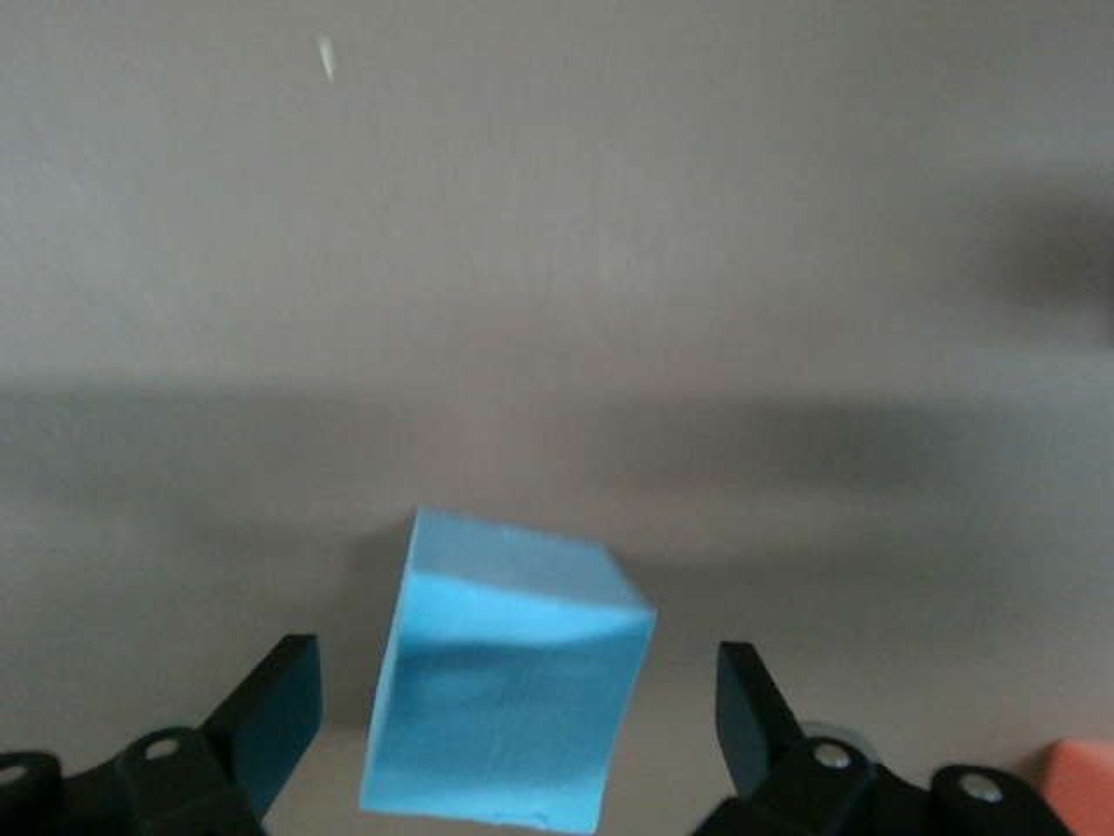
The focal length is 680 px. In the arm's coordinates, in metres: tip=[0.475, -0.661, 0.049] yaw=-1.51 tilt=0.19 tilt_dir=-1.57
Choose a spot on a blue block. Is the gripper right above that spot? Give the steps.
Blue block: pixel (505, 688)
Going straight down, the gripper lands at: (520, 680)
Gap right in the picture ≈ -0.004 m
Gap up in the picture ≈ 0.002 m
Picture right, in the arm's axes = (cos(yaw), sin(yaw)) = (cos(-1.51), sin(-1.51)) = (0.061, -0.998)
Picture up, in the arm's axes = (-sin(yaw), cos(yaw)) = (0.998, 0.061)
Move = gap right * picture right + gap up * picture up = -0.004 * (0.061, -0.998) + 0.002 * (0.998, 0.061) = (0.002, 0.004) m
New position = tip + move = (0.475, -0.661) + (0.002, 0.004) = (0.477, -0.657) m
Length of the move = sqrt(0.002^2 + 0.004^2) = 0.004 m
Lined up (within 0.02 m)? 0.004 < 0.02, so yes
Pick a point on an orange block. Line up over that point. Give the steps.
Orange block: pixel (1083, 775)
Going straight down, the gripper lands at: (520, 680)
Gap right in the picture ≈ 0.223 m
Gap up in the picture ≈ -0.085 m
Picture right, in the arm's axes = (cos(yaw), sin(yaw)) = (cos(-1.51), sin(-1.51)) = (0.061, -0.998)
Picture up, in the arm's axes = (-sin(yaw), cos(yaw)) = (0.998, 0.061)
Move = gap right * picture right + gap up * picture up = 0.223 * (0.061, -0.998) + (-0.085) * (0.998, 0.061) = (-0.071, -0.228) m
New position = tip + move = (0.475, -0.661) + (-0.071, -0.228) = (0.404, -0.889) m
Length of the move = sqrt((-0.071)^2 + (-0.228)^2) = 0.239 m
Already lined up (within 0.02 m)? 0.239 >= 0.02, so no
